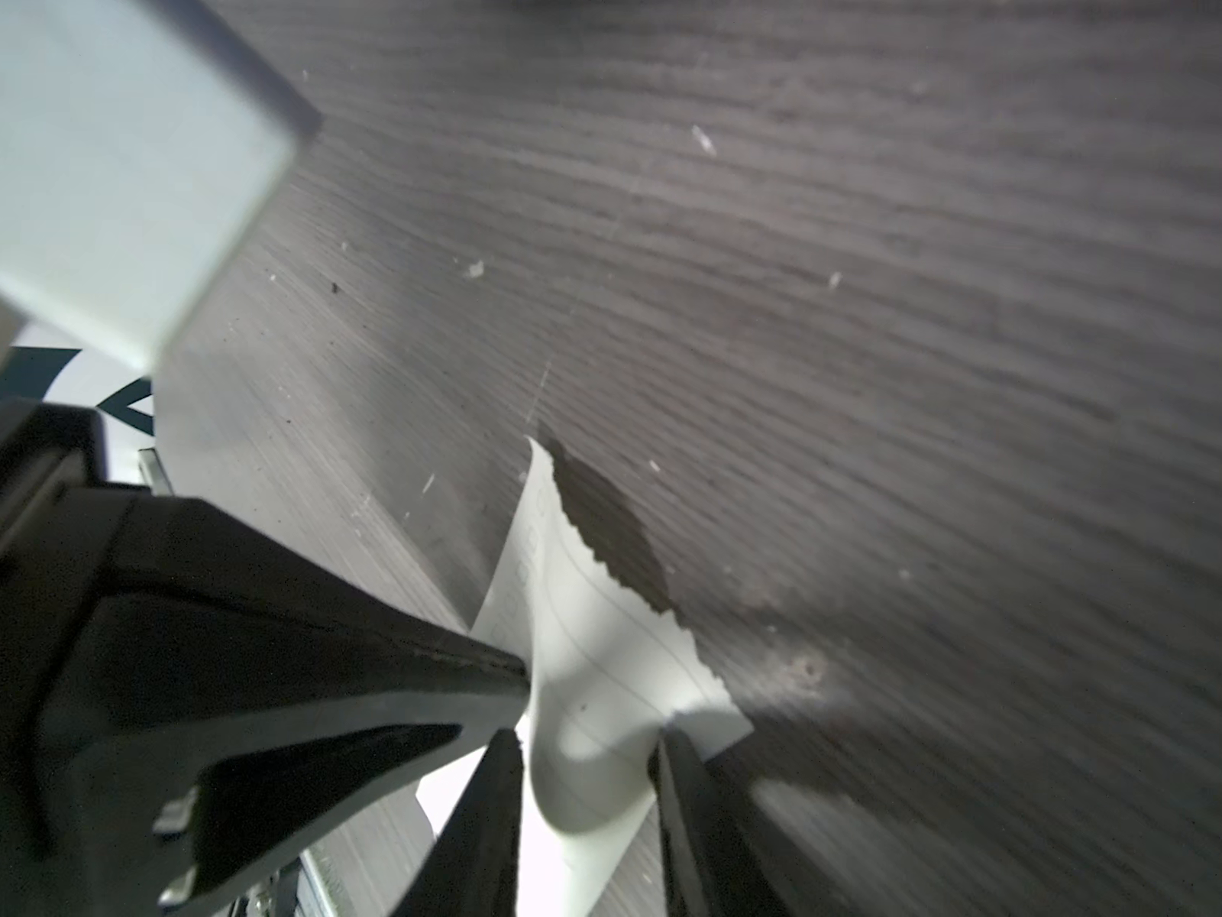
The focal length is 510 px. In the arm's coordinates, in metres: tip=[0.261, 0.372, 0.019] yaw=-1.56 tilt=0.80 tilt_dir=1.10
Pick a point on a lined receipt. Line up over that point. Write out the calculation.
Lined receipt: pixel (619, 676)
Going straight down, the gripper lands at: (633, 736)
Gap right in the image ~ -0.004 m
Gap up in the image ~ 0.010 m
Image right, in the arm's axes = (cos(yaw), sin(yaw)) = (cos(-1.56), sin(-1.56)) = (0.011, -1.000)
Image up, in the arm's axes = (-sin(yaw), cos(yaw)) = (1.000, 0.011)
Move = gap right * image right + gap up * image up = -0.004 * (0.011, -1.000) + 0.010 * (1.000, 0.011) = (0.010, 0.004) m
Goal = tip + move = (0.261, 0.372) + (0.010, 0.004) = (0.271, 0.376) m
Distance to move = sqrt(0.010**2 + 0.004**2) = 0.011 m
Lined up before moving (within 0.02 m)? 0.011 < 0.02, so yes
